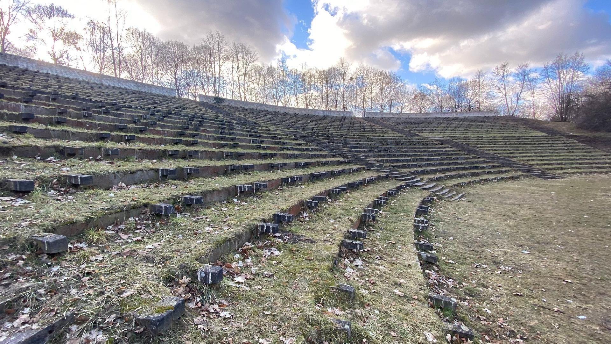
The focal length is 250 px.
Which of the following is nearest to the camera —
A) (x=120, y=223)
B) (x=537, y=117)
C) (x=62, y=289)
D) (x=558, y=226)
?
(x=62, y=289)

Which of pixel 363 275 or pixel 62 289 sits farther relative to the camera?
pixel 363 275

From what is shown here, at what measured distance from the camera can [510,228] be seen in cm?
633

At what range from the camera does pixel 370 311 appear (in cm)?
262

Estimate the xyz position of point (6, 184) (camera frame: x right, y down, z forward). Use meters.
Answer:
(-3.48, 0.14, 2.95)

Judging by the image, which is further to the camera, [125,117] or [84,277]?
[125,117]

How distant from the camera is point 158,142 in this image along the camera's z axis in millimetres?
6719

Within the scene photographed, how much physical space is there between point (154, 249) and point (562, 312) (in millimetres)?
5078

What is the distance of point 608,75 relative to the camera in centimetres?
2884

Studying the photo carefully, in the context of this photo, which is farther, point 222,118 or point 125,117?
point 222,118

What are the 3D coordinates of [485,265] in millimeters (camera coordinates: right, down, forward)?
(3165, 1645, 4465)

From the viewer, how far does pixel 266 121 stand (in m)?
19.8

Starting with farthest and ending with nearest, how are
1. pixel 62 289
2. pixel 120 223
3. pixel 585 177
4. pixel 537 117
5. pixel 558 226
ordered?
pixel 537 117, pixel 585 177, pixel 558 226, pixel 120 223, pixel 62 289

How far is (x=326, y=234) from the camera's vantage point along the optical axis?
423 centimetres

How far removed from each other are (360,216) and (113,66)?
1585 inches

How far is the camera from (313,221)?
4.86 metres

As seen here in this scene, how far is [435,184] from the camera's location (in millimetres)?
11258

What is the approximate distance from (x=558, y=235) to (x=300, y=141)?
35.3 ft

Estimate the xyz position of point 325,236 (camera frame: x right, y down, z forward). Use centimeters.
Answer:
(32, 106, 413)

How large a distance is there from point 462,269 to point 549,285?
1140 mm

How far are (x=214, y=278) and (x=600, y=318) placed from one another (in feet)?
15.4

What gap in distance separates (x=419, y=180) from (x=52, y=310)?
11.8m

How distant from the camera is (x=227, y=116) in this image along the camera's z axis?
17.6 m
